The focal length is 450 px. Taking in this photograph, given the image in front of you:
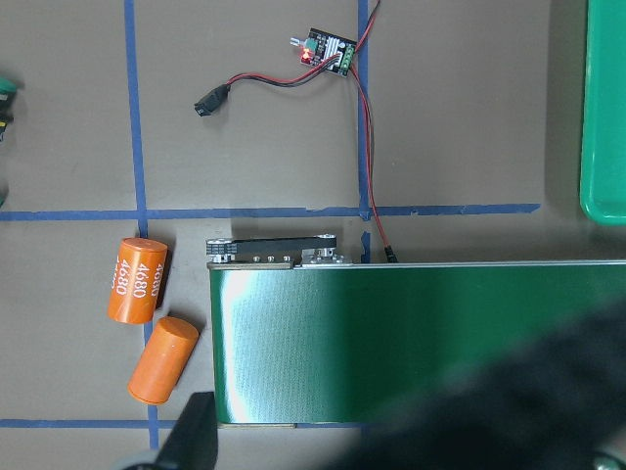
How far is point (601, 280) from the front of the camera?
418mm

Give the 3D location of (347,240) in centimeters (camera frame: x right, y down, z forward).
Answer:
(3.5, 0.4, 48.9)

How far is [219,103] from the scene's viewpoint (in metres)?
0.467

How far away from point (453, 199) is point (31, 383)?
515mm

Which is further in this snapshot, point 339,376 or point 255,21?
point 255,21

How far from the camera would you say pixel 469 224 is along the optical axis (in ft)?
1.594

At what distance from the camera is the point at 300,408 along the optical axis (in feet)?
1.430

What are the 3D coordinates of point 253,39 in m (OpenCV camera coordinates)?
(-0.064, -0.204, 0.469)

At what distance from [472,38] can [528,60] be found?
0.203 feet

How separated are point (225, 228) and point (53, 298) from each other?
0.687 feet

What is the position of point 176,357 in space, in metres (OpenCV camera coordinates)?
(-0.145, 0.126, 0.473)

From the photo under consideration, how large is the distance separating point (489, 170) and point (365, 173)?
13.1 centimetres

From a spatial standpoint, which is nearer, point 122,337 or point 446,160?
point 446,160

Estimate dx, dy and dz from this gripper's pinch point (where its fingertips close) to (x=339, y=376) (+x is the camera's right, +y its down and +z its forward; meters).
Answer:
(0.011, 0.075, 0.272)

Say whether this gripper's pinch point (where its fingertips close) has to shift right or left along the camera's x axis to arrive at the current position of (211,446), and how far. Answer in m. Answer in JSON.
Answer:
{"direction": "left", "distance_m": 0.044}

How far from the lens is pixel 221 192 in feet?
1.599

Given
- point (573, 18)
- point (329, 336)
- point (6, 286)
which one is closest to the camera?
point (329, 336)

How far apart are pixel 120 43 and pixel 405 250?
37.0cm

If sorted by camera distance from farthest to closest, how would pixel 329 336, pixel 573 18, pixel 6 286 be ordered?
pixel 6 286, pixel 573 18, pixel 329 336

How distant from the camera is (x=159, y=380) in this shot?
0.473 meters

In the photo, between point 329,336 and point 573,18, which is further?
point 573,18

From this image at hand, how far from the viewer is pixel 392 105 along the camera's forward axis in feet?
1.555

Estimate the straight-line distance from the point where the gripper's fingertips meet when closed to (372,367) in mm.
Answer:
282

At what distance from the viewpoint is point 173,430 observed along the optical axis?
0.398 feet

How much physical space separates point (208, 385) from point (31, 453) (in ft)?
0.740

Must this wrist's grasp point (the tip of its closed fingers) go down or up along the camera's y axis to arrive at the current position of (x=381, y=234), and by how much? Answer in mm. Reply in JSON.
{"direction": "up", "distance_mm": 60}

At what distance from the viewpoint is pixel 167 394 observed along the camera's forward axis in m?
0.483
